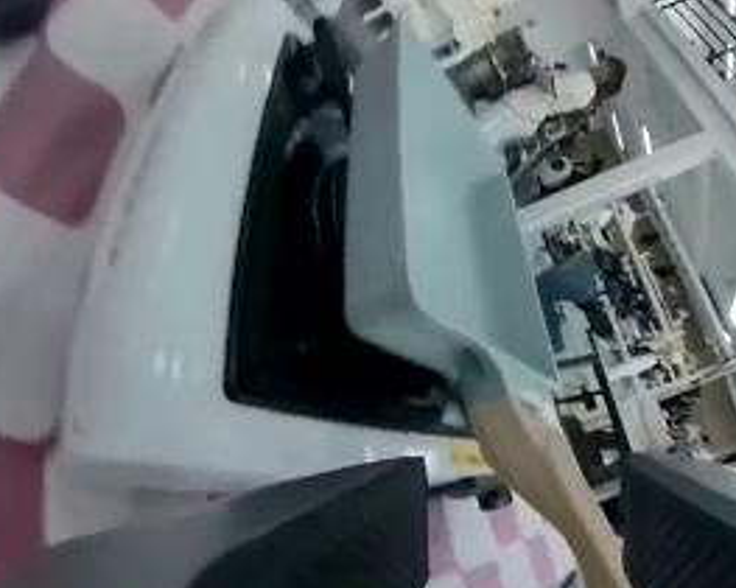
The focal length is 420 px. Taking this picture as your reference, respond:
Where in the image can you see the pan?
(421, 211)

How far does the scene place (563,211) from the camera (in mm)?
3782

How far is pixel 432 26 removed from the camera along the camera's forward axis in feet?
9.80

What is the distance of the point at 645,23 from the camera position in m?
3.81

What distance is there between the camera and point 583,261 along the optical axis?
233.5 cm

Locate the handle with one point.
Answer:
[575, 519]
